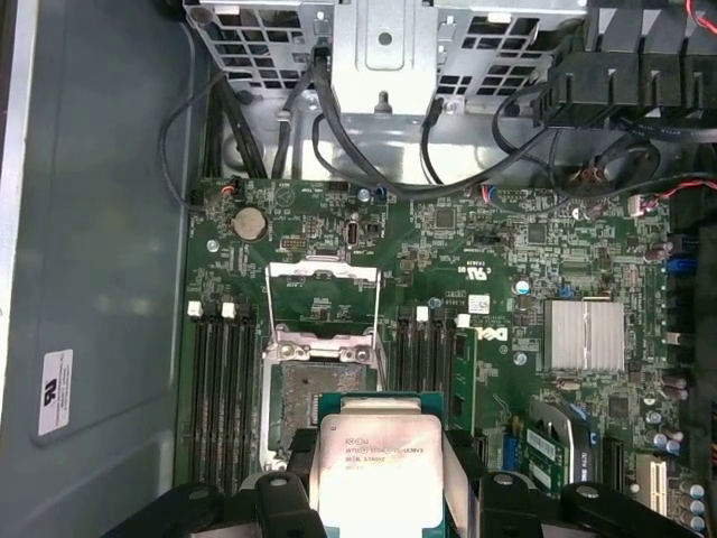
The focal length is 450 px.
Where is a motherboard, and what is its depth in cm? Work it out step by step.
Position in the image: (327, 286)
Edge pixels: (182, 328), (681, 362)
Size in pixels = √((681 − 182)² + (362 − 328)²) = 500 px
True size ≈ 30.9 cm
Distance = focal length × true size / size in pixels = 450 × 30.9 / 500 = 27.8 cm
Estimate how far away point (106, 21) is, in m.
0.189
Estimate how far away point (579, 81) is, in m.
0.209
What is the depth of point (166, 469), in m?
0.269
